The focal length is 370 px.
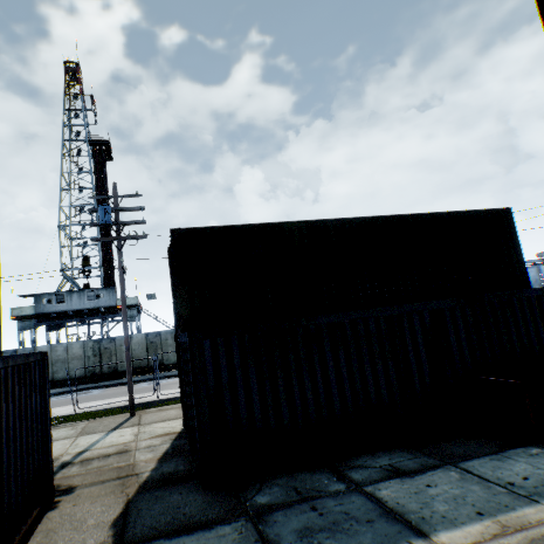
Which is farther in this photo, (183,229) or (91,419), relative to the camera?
(91,419)

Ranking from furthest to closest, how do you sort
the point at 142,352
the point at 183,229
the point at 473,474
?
the point at 142,352, the point at 183,229, the point at 473,474

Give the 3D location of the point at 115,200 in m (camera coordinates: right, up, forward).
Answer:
(-6.90, 3.12, 15.68)

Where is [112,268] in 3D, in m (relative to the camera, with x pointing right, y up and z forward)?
(-18.21, 0.40, 40.84)

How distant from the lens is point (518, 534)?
5.12 metres

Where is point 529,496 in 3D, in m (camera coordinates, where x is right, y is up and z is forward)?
(3.76, -3.32, 6.01)

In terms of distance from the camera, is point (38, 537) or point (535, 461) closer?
point (38, 537)

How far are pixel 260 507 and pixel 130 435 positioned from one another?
702cm

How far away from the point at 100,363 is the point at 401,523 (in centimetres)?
2877

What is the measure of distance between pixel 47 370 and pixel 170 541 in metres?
4.32

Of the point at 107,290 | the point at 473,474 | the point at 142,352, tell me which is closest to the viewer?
the point at 473,474

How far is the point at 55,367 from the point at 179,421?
820 inches

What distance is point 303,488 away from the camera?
272 inches

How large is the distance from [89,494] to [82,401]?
15771 millimetres

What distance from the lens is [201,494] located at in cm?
702

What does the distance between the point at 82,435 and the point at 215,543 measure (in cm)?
914

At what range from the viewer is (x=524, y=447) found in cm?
787

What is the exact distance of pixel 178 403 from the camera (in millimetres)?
16524

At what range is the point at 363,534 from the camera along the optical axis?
5358 mm

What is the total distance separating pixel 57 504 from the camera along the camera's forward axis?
7087 mm

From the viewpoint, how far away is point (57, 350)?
93.2 ft

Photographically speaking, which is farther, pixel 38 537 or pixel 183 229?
pixel 183 229

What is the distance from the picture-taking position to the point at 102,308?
1324 inches
